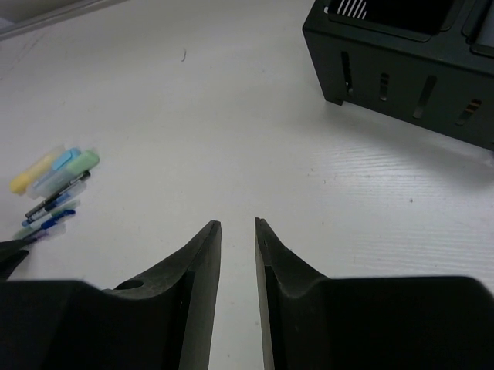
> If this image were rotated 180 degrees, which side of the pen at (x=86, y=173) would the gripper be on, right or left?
left
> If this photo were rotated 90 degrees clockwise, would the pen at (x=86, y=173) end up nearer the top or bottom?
top
